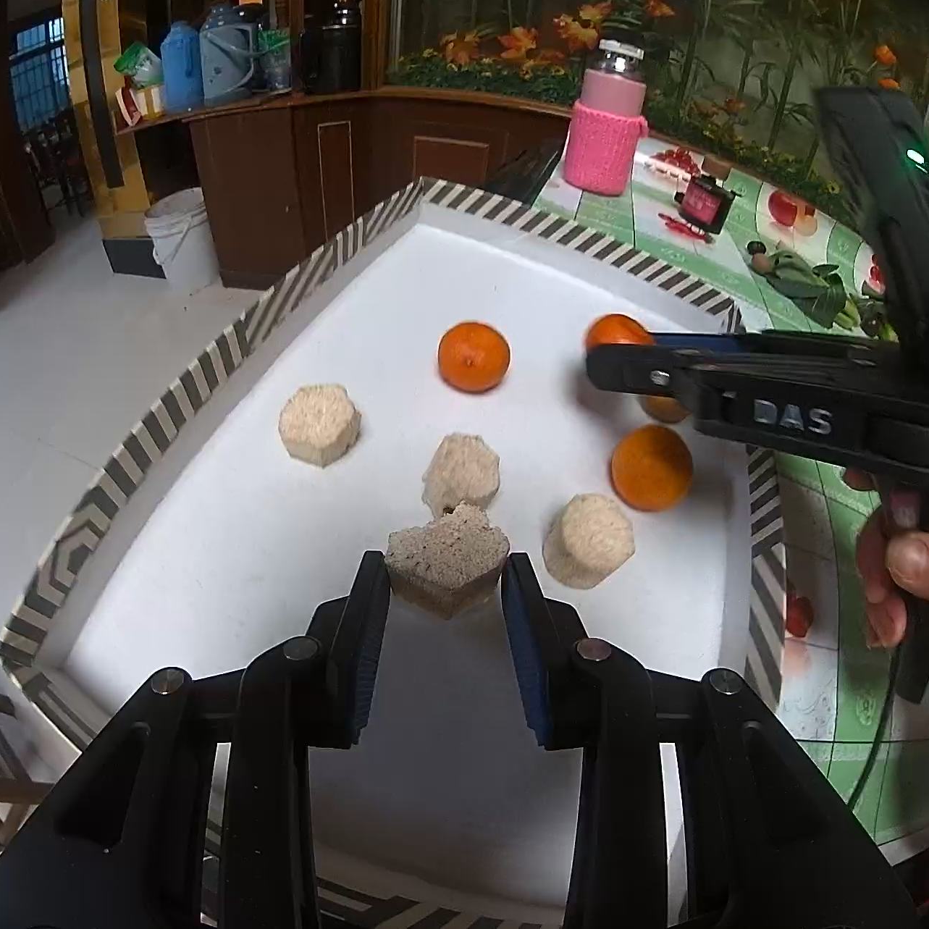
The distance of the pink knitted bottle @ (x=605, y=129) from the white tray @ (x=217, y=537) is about 20 inches.
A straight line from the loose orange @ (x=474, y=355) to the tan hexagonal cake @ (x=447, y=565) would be 4 inches long.
